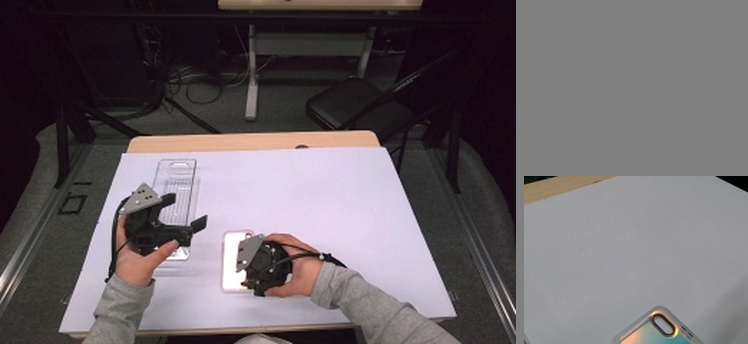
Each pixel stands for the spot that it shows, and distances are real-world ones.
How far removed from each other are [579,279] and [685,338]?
0.475 ft

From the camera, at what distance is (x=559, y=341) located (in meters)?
0.248

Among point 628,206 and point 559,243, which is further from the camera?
point 628,206

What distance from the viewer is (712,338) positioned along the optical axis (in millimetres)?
284

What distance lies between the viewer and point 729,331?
0.294m

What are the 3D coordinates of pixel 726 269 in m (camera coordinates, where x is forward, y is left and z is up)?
(0.373, -0.133, -0.013)

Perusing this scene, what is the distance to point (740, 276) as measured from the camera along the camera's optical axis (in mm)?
367

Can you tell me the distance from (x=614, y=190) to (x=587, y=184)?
0.078 metres

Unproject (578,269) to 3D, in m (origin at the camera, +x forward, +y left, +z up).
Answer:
(0.323, 0.076, -0.012)

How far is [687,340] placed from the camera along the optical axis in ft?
0.907

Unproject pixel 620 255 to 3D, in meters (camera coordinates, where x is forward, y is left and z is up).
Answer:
(0.356, 0.023, 0.007)

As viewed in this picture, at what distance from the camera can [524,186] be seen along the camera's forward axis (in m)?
0.486

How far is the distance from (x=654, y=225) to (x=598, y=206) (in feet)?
0.346

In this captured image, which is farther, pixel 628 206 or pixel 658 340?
pixel 628 206

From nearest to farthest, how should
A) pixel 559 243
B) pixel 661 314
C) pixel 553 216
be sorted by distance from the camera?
pixel 661 314 < pixel 559 243 < pixel 553 216

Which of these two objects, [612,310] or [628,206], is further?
[628,206]

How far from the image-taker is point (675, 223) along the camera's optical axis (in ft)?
1.439

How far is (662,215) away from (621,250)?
0.426 ft

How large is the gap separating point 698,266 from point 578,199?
0.241 m

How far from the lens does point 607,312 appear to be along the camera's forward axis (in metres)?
0.283

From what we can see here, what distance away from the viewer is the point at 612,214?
42.6 cm

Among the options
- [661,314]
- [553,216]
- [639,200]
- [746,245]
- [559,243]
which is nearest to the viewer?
[661,314]

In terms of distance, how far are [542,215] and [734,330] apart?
323mm
